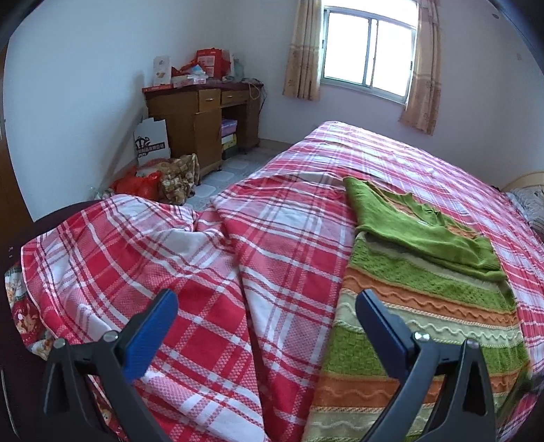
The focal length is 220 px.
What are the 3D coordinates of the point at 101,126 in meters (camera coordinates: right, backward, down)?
(-1.201, -1.050, -0.692)

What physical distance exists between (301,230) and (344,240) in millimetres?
64

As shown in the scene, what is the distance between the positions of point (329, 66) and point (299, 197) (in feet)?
7.272

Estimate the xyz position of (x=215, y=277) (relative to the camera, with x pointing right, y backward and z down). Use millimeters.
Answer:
(-58, -210, 58)

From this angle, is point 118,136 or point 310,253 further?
point 118,136

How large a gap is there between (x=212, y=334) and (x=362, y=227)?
0.775 feet

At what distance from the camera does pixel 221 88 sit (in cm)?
143.2

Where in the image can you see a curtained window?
(369, 54)

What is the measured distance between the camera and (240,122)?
2.005 metres

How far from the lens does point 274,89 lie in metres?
2.033

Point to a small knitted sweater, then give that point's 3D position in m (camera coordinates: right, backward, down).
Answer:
[421, 299], at (0.195, -0.213, 0.099)

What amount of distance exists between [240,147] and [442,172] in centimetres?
190.4

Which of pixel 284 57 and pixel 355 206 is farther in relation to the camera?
pixel 284 57

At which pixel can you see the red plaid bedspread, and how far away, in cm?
(208, 271), 21.5 cm

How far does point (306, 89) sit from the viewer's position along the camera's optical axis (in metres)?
1.852

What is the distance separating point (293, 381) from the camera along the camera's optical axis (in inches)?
6.12

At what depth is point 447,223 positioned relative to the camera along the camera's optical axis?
0.390 m

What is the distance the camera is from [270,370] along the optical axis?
15.2cm

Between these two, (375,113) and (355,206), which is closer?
(355,206)

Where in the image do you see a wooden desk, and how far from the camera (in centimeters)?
(204, 118), 139.2 centimeters

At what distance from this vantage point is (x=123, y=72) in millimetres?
1011
